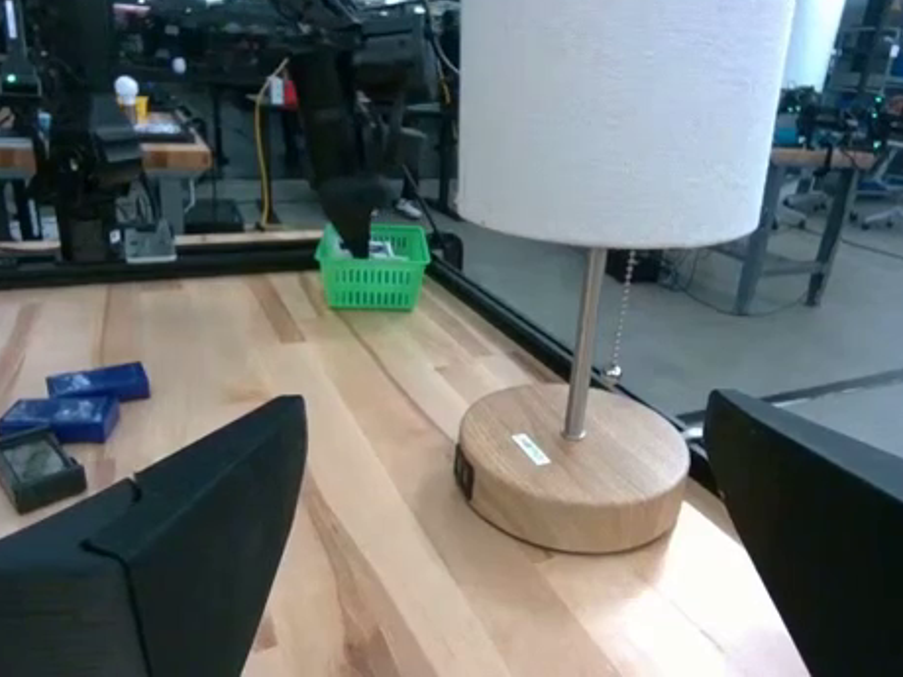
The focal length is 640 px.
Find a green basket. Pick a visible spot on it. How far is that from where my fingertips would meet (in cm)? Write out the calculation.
Where the fingertips would meet: pixel (521, 432), depth ~ 10.9 cm
Green basket: pixel (371, 283), depth ~ 64.2 cm
Ahead = object depth - fingertip depth = 64.2 - 10.9 = 53.3 cm
Right of the fingertips ~ -9.7 cm
Down from the fingertips ~ -5.9 cm
Straight-line distance = sqrt(ahead**2 + right**2 + down**2) = sqrt(53.3**2 + (-9.7)**2 + (-5.9)**2) = 54.5 cm
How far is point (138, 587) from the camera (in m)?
0.060
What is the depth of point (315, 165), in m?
0.591
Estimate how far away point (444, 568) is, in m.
0.327
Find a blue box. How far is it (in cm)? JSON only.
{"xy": [83, 418], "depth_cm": 40.0}
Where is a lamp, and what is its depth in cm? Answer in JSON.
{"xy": [625, 61], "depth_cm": 25.0}
